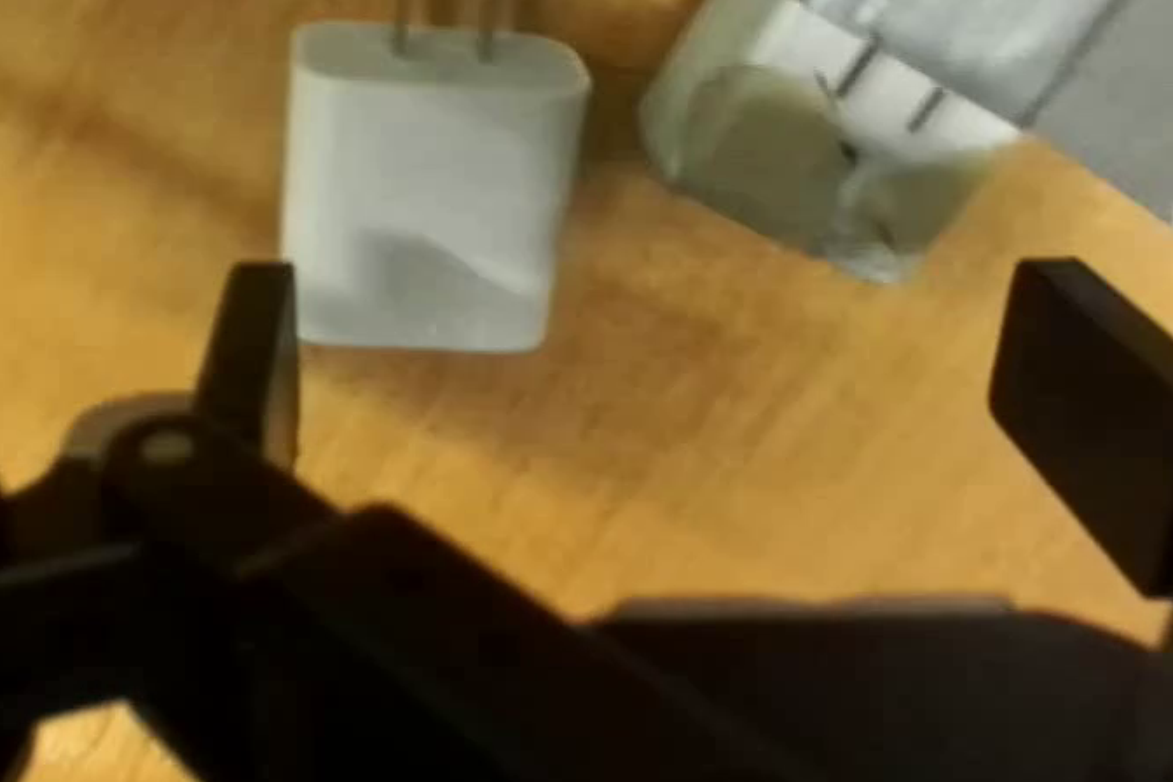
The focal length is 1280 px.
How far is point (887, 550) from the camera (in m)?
0.252
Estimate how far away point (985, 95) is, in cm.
17.5
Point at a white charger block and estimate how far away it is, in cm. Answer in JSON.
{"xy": [440, 114], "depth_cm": 17.2}
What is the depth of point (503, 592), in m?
0.087
